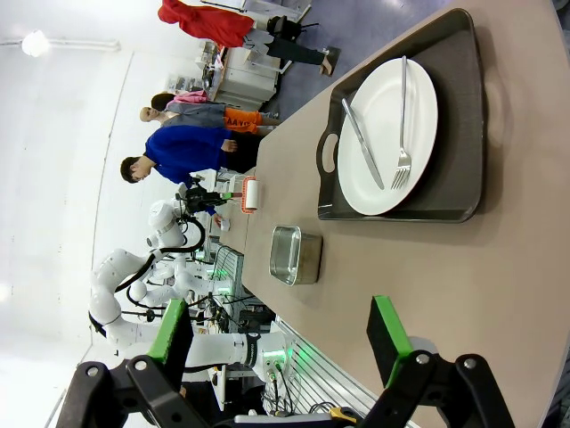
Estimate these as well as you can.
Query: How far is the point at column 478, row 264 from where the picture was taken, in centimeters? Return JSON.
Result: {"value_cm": 31.7}
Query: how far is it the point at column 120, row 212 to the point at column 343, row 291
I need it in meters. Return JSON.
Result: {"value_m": 4.405}
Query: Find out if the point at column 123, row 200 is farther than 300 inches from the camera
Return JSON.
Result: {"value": false}
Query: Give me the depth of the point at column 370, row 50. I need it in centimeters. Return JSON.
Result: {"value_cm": 211.0}
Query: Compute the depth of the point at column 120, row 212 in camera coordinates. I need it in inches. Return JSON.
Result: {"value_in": 166.1}
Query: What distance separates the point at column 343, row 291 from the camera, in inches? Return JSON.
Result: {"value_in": 22.7}
